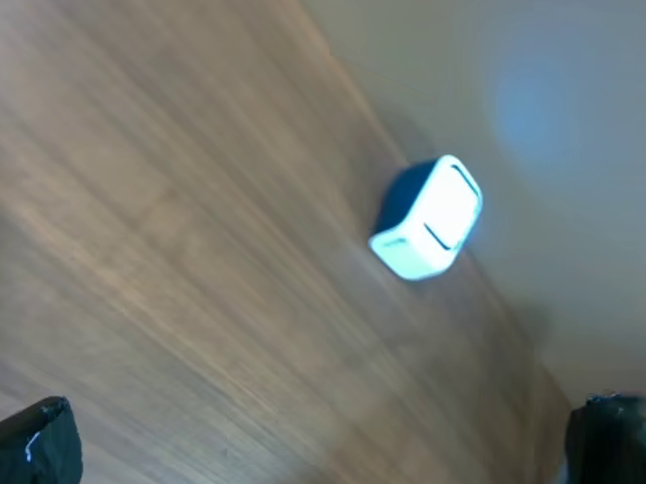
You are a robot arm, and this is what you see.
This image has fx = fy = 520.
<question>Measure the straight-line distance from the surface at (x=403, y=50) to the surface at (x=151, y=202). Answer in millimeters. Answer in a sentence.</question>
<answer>In the real scene, the surface at (x=403, y=50) and the surface at (x=151, y=202) are separated by 326 millimeters, point to point.</answer>
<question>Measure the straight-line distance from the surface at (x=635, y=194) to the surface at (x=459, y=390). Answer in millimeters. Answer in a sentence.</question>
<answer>In the real scene, the surface at (x=635, y=194) and the surface at (x=459, y=390) are separated by 317 millimeters, point to point.</answer>
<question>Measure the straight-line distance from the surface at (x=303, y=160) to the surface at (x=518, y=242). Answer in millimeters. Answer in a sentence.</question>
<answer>In the real scene, the surface at (x=303, y=160) and the surface at (x=518, y=242) are separated by 348 millimeters, point to point.</answer>
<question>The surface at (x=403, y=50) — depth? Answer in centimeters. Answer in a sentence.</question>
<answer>Measured from the camera, the surface at (x=403, y=50) is 55.8 centimeters away.</answer>
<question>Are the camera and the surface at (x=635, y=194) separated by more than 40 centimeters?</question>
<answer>Yes</answer>
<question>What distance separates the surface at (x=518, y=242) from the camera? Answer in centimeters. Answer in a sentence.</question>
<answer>The surface at (x=518, y=242) appears at a camera distance of 70.1 centimeters.</answer>
